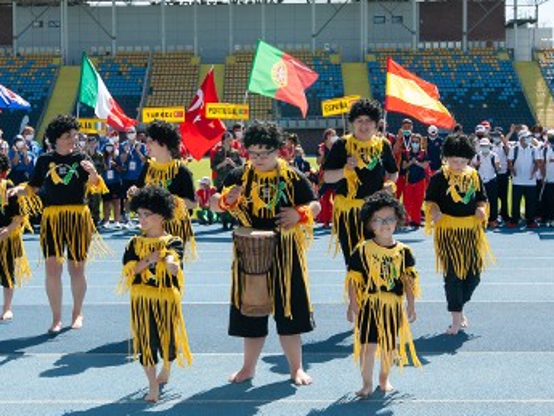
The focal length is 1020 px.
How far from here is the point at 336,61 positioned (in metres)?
51.9

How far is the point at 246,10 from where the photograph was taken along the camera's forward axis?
174 ft

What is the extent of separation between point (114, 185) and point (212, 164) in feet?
6.02

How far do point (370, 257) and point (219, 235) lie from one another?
33.9ft

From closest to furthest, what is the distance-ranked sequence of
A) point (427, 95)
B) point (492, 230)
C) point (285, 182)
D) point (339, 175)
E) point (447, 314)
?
point (285, 182) → point (339, 175) → point (447, 314) → point (427, 95) → point (492, 230)

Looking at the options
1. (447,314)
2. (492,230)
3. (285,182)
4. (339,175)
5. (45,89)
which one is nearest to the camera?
(285,182)

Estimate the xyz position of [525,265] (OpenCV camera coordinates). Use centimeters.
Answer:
(308, 71, 1275)

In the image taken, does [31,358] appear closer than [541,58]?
Yes

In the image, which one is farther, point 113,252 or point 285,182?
point 113,252

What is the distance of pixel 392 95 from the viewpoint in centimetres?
1288

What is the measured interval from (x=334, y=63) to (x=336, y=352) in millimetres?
44851

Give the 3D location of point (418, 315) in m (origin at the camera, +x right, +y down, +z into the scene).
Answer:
(1.29, 0.98, 9.34)

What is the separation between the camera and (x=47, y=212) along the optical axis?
8.56 metres

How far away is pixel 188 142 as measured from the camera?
1675 centimetres

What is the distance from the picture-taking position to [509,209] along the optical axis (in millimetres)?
19936

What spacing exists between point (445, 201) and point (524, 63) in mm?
46726

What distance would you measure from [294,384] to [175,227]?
1.88m

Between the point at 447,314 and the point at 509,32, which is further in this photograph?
the point at 509,32

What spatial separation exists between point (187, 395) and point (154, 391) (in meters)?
0.23

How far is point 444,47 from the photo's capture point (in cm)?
5317

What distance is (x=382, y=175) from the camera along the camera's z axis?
823 centimetres

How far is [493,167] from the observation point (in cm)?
1726

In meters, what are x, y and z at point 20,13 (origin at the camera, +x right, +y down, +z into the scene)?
(-13.68, -10.35, 53.52)
